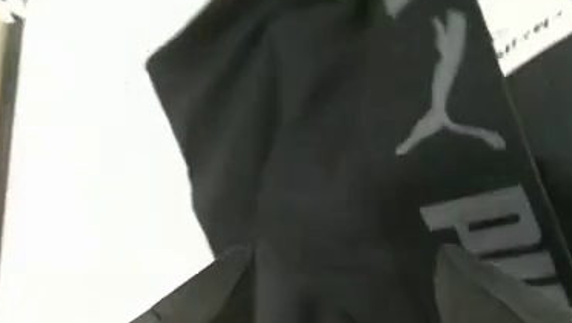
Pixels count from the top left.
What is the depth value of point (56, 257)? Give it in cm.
27.3 centimeters

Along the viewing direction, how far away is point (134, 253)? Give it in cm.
25.3 centimeters

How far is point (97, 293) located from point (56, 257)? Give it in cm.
3.8 centimeters

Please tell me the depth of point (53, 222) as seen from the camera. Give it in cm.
28.2 centimeters

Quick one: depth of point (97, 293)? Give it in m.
0.254 meters

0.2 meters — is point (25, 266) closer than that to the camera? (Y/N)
N

